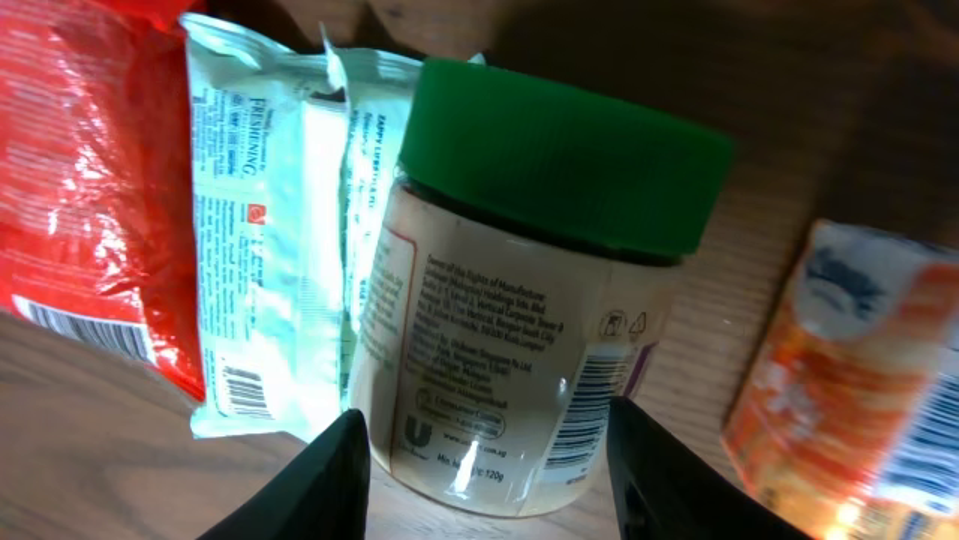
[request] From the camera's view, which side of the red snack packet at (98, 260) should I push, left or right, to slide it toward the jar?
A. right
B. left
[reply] B
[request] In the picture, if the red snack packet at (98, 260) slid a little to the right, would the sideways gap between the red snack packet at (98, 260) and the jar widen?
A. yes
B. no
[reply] B
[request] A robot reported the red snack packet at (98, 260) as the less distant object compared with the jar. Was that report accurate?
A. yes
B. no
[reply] B
